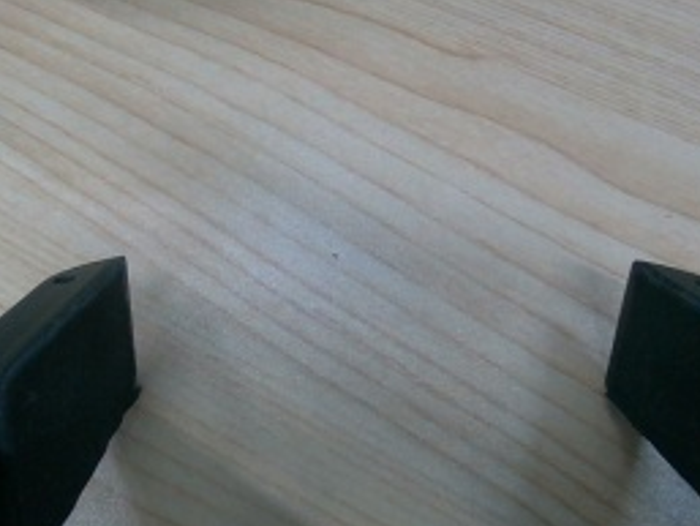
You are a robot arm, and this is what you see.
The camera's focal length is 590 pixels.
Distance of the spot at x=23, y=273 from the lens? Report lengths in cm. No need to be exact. 11cm or so.
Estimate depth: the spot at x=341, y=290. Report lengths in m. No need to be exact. Depth: 0.11m.
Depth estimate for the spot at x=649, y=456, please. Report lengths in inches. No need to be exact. That's 4in.
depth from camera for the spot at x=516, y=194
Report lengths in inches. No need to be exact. I'd estimate 5in.
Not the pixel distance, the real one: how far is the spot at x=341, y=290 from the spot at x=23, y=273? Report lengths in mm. The distance is about 60mm.
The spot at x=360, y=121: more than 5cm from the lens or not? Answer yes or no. yes
